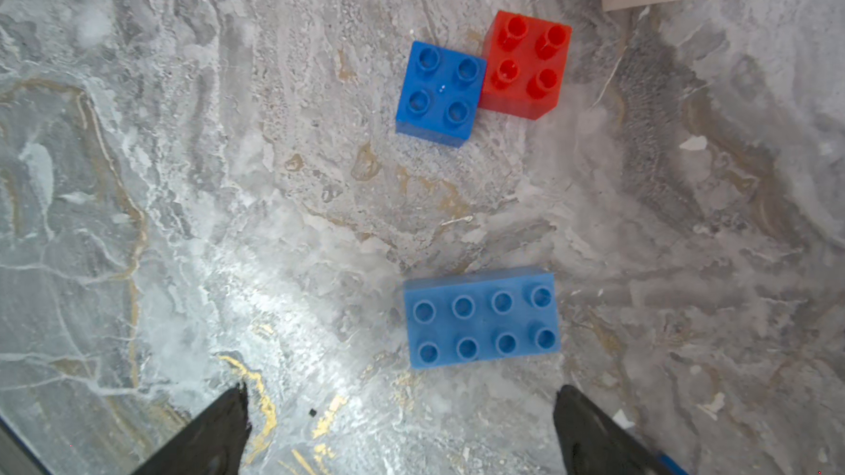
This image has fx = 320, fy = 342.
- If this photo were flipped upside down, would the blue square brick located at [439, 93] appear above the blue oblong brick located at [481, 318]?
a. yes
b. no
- b. no
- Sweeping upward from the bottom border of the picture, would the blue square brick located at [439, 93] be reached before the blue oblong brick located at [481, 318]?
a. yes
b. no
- b. no
